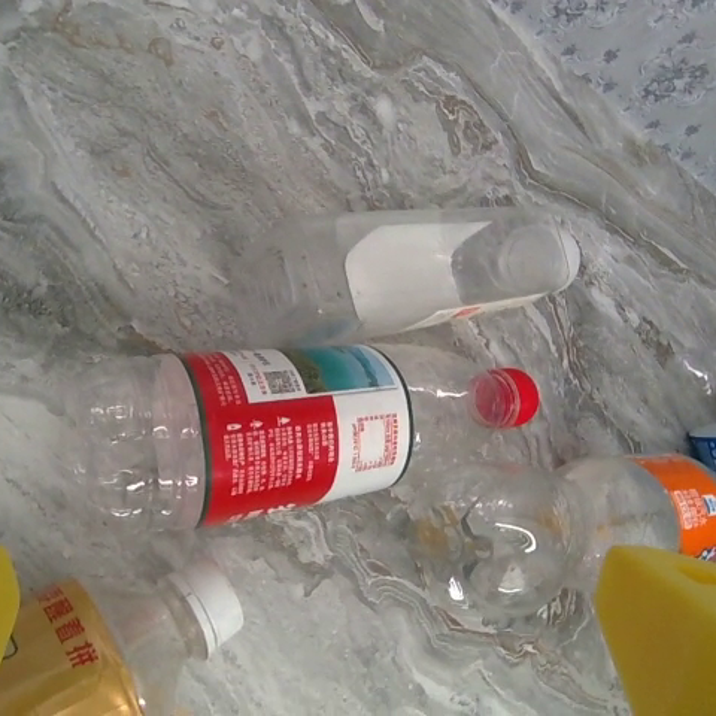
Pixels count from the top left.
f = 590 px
**With col = 1 - int(2 * x / width), which index would the orange-label bottle seen at <588, 515> get, column 0 or column 1?
A) column 1 B) column 0**
B)

**If the photo is flipped horizontally, on which side of the orange-label bottle seen at <588, 515> would the yellow bottle seen at <97, 657> appear: left or right?
A) right B) left**
A)

**In the OpenGL convention, where the camera looks down the negative z axis, which object has a z value nearer to zero, the yellow bottle seen at <97, 657> or the orange-label bottle seen at <588, 515>?
A) the orange-label bottle B) the yellow bottle**
B)

**Ranked by vertical place in the image, with rank 1 nearest the top edge, which of the white-label bottle seen at <424, 269> or the red-label bottle seen at <290, 439> has the higher-numbered rank?
A) the red-label bottle B) the white-label bottle**
A)

**To push the yellow bottle seen at <97, 657> toward the white-label bottle seen at <424, 269>, should I put my hand on the left or right side of the yellow bottle seen at <97, 657>, as seen from the camera?
A) right B) left**
B)

**Tearing strips off a print of this image starting at its bottom, which of the white-label bottle seen at <424, 269> or the yellow bottle seen at <97, 657> is torn away first?
A) the white-label bottle B) the yellow bottle**
B)

